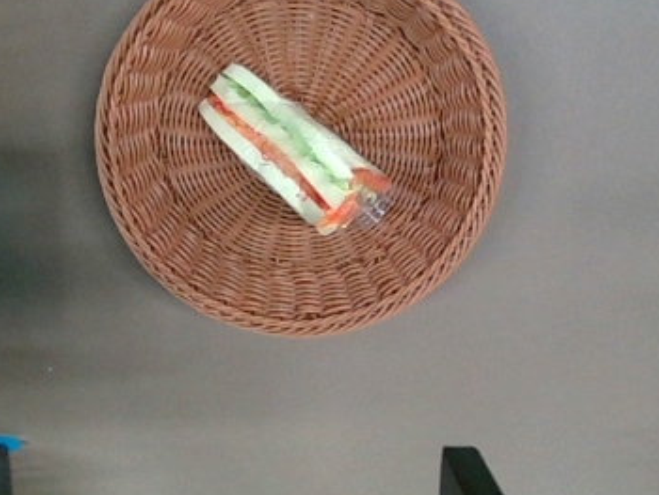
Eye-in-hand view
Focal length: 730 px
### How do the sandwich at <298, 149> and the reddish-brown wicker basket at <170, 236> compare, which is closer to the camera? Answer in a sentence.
The nearer to the camera, of the sandwich at <298, 149> and the reddish-brown wicker basket at <170, 236>, is the sandwich.

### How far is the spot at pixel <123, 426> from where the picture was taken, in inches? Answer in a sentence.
The spot at pixel <123, 426> appears at a camera distance of 26.0 inches.

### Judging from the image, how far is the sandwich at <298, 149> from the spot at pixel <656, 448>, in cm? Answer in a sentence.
A straight line from the sandwich at <298, 149> to the spot at pixel <656, 448> would be 45.5 centimeters long.

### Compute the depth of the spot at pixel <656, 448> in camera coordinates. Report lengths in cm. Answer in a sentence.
The z-distance from the camera to the spot at pixel <656, 448> is 68.8 centimeters.

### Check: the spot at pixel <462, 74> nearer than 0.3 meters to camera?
No.

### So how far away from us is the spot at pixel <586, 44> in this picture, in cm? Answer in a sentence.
From the lens, the spot at pixel <586, 44> is about 56.0 centimeters away.

